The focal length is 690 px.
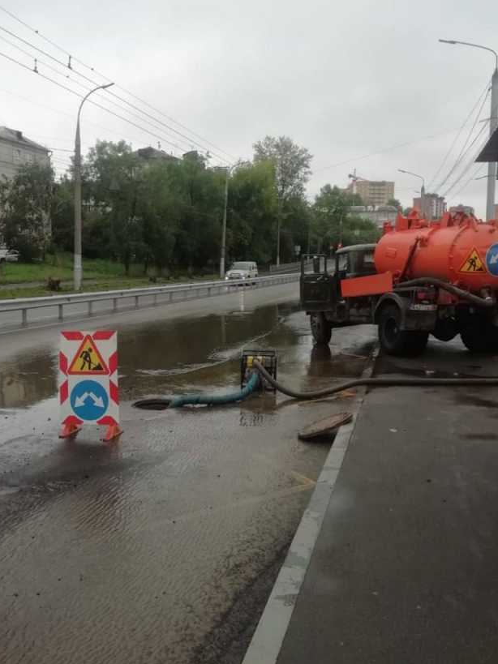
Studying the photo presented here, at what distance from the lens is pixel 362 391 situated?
31.9ft

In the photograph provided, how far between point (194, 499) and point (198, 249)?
210ft

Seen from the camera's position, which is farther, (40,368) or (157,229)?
(157,229)

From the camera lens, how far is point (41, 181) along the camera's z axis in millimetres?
58263

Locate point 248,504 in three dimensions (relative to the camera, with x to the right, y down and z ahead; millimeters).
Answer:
(-4, 1323, 5290)

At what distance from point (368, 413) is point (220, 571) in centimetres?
403

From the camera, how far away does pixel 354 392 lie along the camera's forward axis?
974cm

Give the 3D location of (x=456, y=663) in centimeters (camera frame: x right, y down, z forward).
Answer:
(87, 139, 291)

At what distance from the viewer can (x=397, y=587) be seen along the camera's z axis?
11.9 ft

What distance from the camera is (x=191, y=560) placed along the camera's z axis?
4.27 m

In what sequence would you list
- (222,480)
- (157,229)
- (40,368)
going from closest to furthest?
(222,480), (40,368), (157,229)

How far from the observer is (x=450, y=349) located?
14850mm

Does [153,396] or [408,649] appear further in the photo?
[153,396]

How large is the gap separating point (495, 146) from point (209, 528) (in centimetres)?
1894

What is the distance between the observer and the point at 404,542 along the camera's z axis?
166 inches

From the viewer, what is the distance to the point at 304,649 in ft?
9.85

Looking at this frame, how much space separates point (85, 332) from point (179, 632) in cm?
432

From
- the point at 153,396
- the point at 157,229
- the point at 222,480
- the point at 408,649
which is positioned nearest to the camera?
the point at 408,649

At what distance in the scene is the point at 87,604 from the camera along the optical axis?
369cm

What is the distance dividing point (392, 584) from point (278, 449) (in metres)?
3.30

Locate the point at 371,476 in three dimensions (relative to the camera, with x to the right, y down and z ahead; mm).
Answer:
(971, 1149, 5512)

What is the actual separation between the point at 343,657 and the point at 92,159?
60053 millimetres

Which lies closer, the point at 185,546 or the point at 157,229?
the point at 185,546
